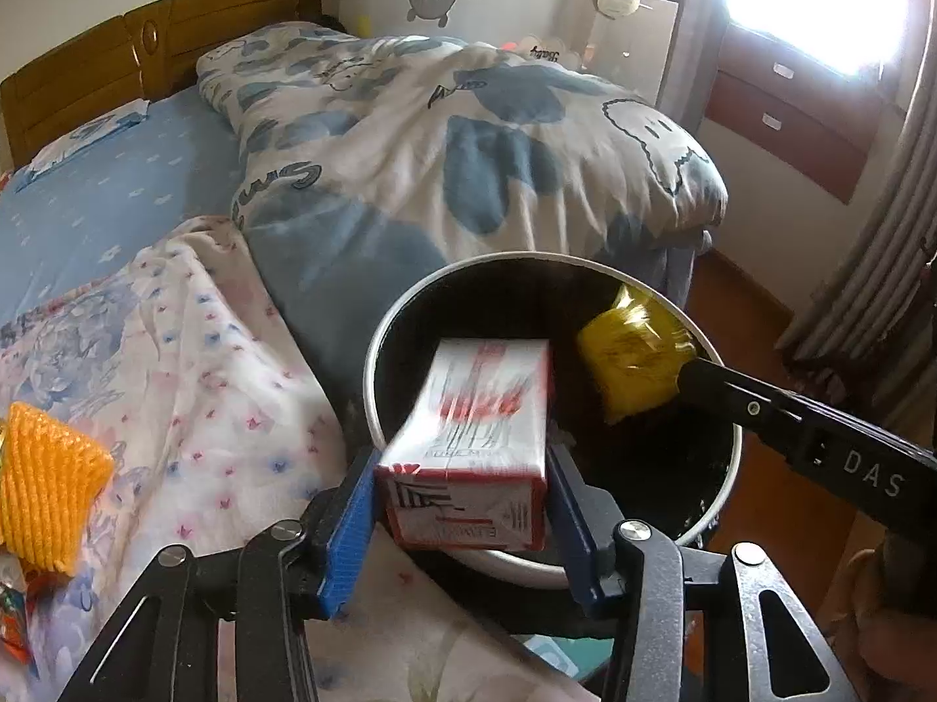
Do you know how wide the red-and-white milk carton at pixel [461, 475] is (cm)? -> 4.2cm
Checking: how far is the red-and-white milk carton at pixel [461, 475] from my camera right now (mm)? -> 101mm
